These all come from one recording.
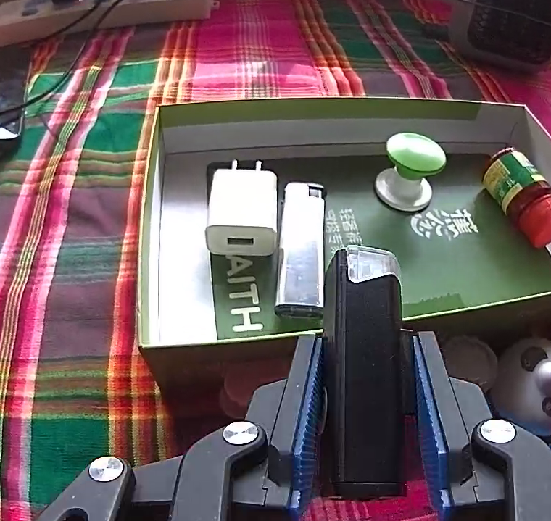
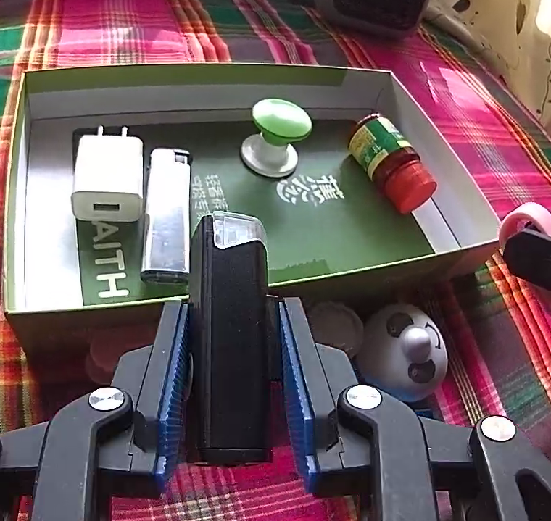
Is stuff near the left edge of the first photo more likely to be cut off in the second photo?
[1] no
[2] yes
[2] yes
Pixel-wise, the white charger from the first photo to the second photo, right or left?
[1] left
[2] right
[1] left
